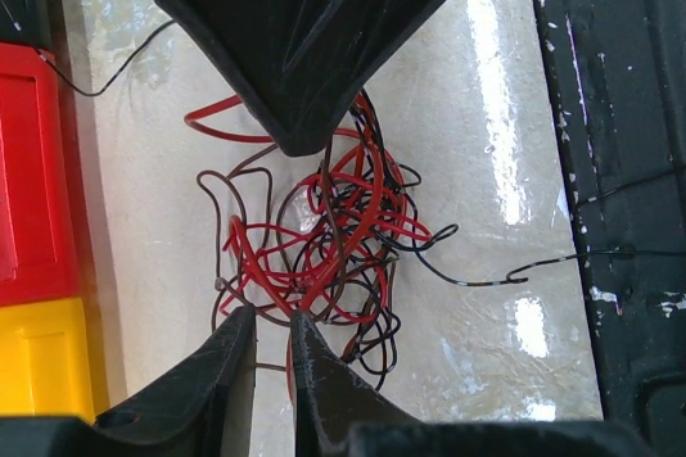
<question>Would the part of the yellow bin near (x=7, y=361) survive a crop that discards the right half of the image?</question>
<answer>Yes</answer>
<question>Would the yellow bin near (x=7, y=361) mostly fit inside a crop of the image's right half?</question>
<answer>No</answer>
